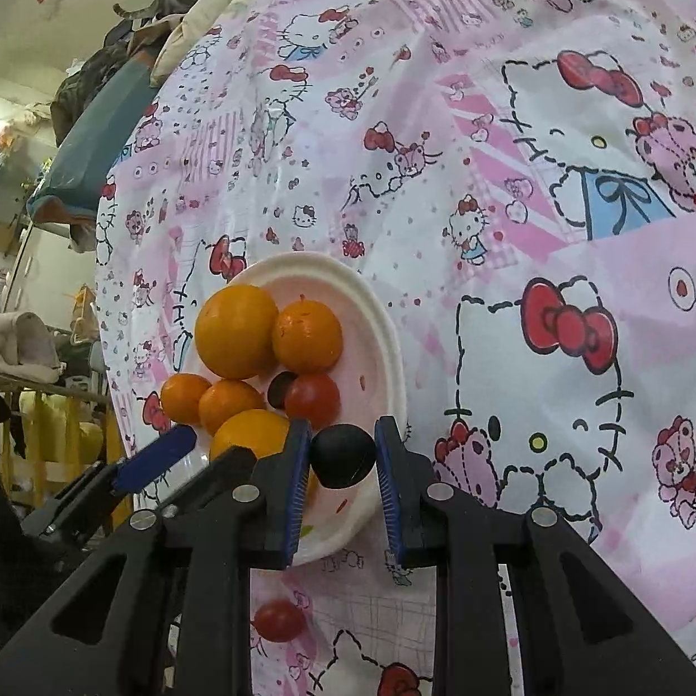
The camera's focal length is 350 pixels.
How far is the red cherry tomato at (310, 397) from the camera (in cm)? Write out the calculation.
Physical span ≈ 3.1 cm
Opposite edges: (289, 386), (339, 412)
Span in the image = √((339 - 289)² + (412 - 386)²) = 56 px
Distance from the camera = focal length · physical span / span in the image = 350 · 3.1 / 56 = 19.4 cm
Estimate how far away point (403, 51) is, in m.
0.19
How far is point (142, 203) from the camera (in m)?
0.38
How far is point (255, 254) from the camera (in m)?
0.26
